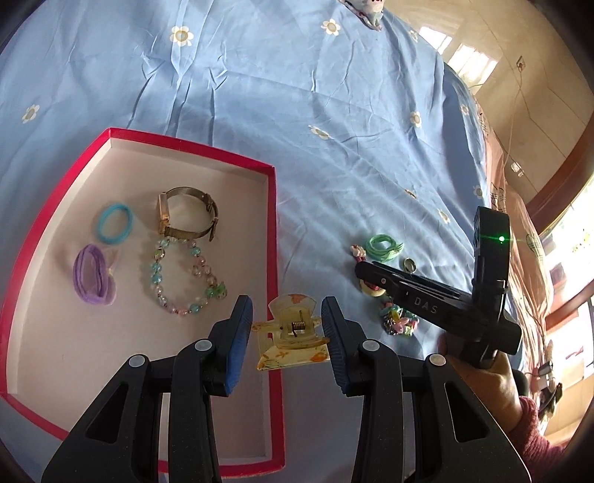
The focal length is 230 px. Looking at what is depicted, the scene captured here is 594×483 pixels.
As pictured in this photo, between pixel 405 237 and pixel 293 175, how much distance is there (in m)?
0.19

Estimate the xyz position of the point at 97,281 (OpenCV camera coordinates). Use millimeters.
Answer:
(-137, 27, 123)

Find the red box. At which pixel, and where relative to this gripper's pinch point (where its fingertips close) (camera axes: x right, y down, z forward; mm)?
(273, 238), offset (-11, -40, 67)

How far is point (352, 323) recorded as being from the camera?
92 millimetres

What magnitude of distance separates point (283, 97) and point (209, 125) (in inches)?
6.99

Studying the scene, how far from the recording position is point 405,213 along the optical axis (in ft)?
1.11

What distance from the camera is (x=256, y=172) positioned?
0.25 meters

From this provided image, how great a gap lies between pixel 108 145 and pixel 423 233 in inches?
18.15

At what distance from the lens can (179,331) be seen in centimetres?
14.3

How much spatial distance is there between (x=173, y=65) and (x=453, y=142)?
77.7 centimetres

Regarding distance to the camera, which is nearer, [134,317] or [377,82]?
[134,317]

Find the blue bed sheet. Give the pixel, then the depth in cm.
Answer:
(297,92), 38.5 cm

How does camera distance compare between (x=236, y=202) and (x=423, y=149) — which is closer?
(x=236, y=202)

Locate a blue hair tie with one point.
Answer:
(114, 222)

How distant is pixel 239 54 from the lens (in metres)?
0.31

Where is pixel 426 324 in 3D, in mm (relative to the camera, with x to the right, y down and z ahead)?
(172, 98, 232)

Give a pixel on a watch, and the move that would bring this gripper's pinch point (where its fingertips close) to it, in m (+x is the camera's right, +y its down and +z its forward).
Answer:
(187, 215), offset (-0.091, -0.062, 0.066)

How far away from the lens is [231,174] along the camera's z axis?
0.814 feet

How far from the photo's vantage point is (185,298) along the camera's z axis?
158 mm

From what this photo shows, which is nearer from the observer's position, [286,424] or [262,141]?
[286,424]

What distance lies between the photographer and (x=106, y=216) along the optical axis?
0.16 meters

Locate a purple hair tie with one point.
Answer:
(92,274)

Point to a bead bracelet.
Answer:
(185, 282)
